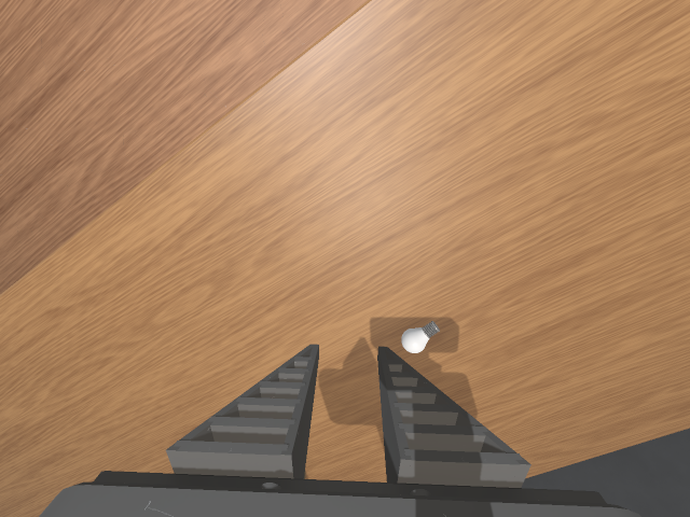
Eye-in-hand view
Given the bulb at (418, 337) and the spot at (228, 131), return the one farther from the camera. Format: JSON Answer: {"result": "bulb at (418, 337)"}
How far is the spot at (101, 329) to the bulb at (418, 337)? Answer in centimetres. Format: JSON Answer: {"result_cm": 31.7}
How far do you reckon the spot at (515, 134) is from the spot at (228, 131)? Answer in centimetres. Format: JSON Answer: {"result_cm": 21.3}
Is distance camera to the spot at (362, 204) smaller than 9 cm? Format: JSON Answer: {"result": false}
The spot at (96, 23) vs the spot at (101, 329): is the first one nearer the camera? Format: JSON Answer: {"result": false}
